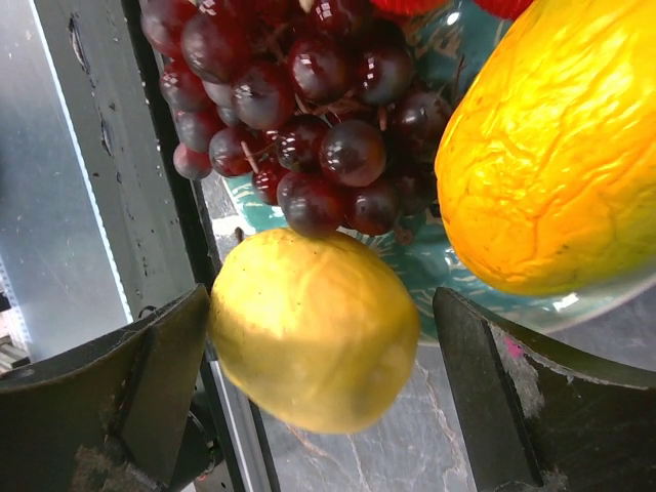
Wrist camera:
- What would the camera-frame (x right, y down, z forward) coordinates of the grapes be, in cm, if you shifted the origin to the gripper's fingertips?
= (-0.7, -6.7, -2.1)
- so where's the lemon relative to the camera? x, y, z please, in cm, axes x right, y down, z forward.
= (-0.2, 2.7, 12.0)
